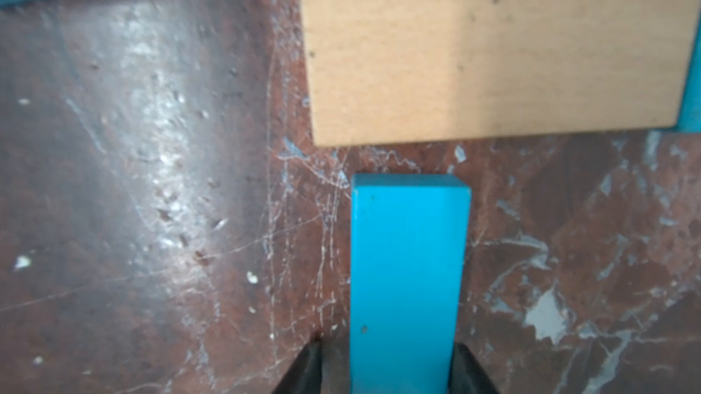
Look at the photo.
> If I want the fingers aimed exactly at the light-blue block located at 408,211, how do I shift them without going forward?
5 mm to the right and 51 mm up
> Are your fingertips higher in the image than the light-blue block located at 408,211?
no
